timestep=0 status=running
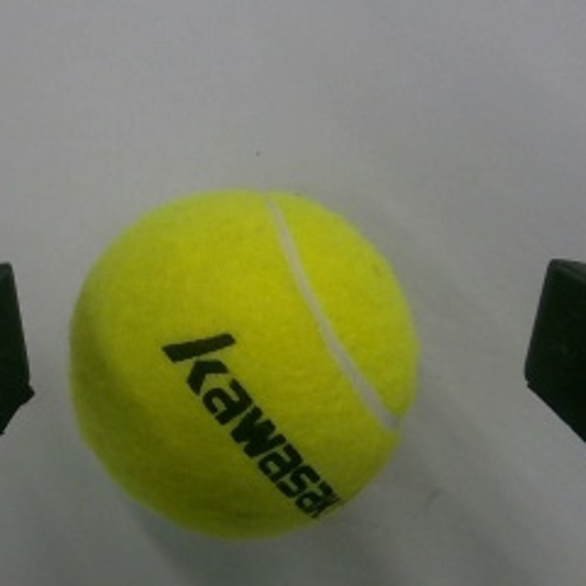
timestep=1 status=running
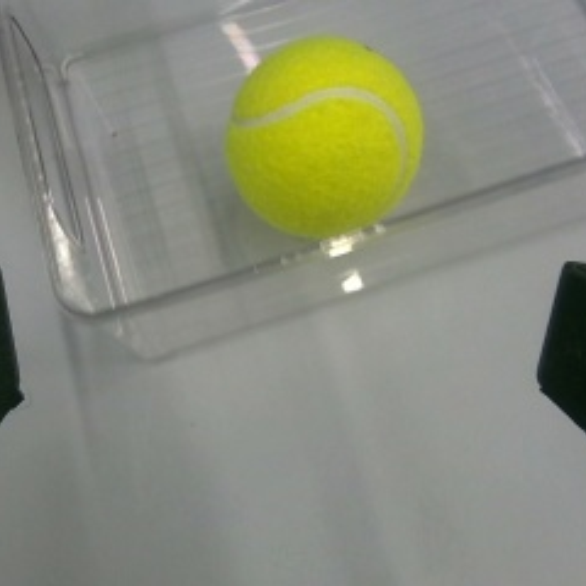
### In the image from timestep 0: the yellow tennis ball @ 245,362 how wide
About 59 millimetres.

